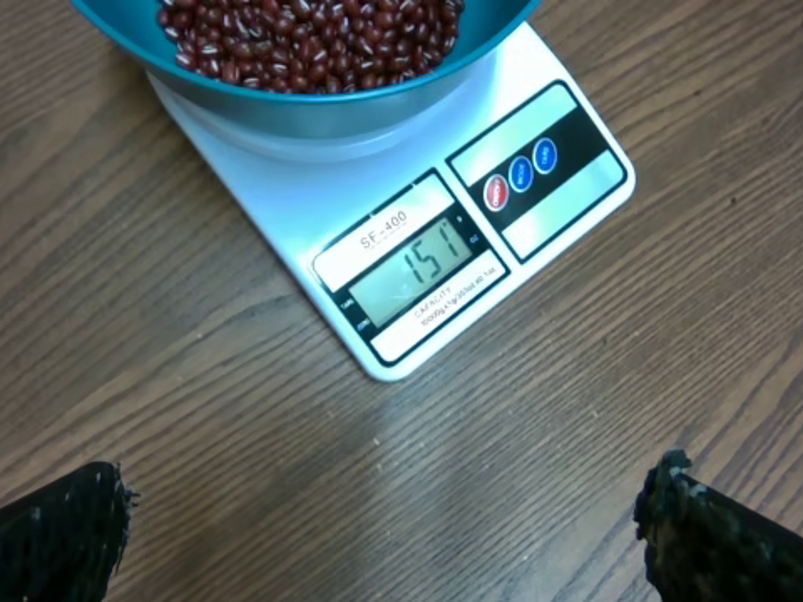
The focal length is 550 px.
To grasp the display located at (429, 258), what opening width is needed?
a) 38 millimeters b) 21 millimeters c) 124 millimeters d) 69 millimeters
b
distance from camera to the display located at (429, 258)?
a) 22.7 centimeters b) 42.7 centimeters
a
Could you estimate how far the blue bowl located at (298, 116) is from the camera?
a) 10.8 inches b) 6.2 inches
b
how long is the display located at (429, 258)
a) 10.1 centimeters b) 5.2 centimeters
b
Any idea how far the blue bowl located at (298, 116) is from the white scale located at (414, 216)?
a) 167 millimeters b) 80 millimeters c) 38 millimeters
b
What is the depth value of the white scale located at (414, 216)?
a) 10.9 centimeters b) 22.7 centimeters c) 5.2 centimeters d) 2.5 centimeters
b
